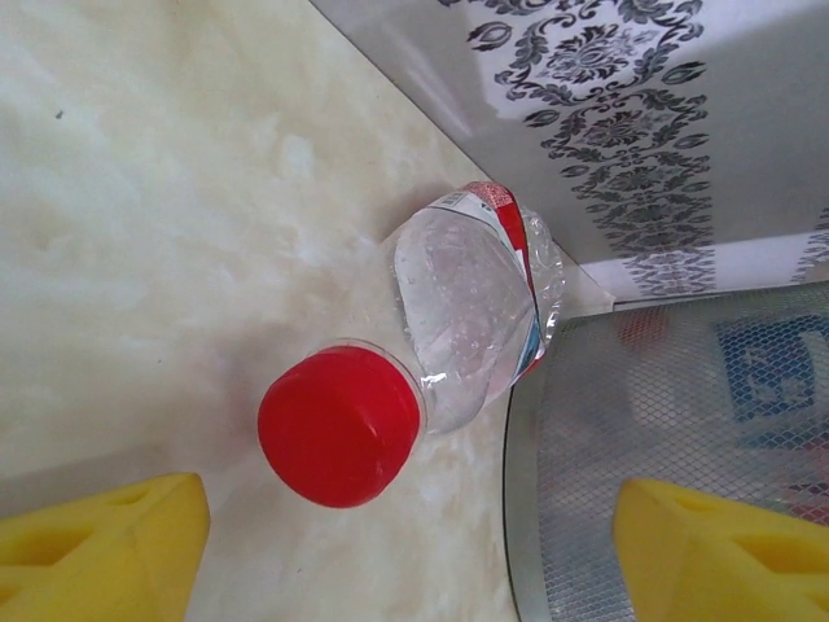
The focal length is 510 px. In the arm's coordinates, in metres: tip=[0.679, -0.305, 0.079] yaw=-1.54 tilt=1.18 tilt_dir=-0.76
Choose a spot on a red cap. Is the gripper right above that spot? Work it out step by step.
Red cap: at (340, 424)
Where the gripper would land: (336, 496)
Offset right in the image ~ -0.005 m
Offset up in the image ~ 0.013 m
Image right, in the arm's axes = (cos(yaw), sin(yaw)) = (cos(-1.54), sin(-1.54)) = (0.031, -1.000)
Image up, in the arm's axes = (-sin(yaw), cos(yaw)) = (1.000, 0.031)
Move = offset right * image right + offset up * image up = -0.005 * (0.031, -1.000) + 0.013 * (1.000, 0.031) = (0.013, 0.005) m
Goal = tip + move = (0.679, -0.305) + (0.013, 0.005) = (0.692, -0.300) m
Length of the move = sqrt(0.013**2 + 0.005**2) = 0.014 m
Lined up (within 0.02 m)? 0.014 < 0.02, so yes
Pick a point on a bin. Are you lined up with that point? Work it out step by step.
Bin: at (648, 441)
Where the gripper would land: (336, 496)
Offset right in the image ~ 0.172 m
Offset up in the image ~ 0.013 m
Image right, in the arm's axes = (cos(yaw), sin(yaw)) = (cos(-1.54), sin(-1.54)) = (0.031, -1.000)
Image up, in the arm's axes = (-sin(yaw), cos(yaw)) = (1.000, 0.031)
Move = offset right * image right + offset up * image up = 0.172 * (0.031, -1.000) + 0.013 * (1.000, 0.031) = (0.018, -0.172) m
Goal = tip + move = (0.679, -0.305) + (0.018, -0.172) = (0.697, -0.477) m
Length of the move = sqrt(0.018**2 + (-0.172)**2) = 0.173 m
Lined up (within 0.02 m)? 0.173 >= 0.02, so no
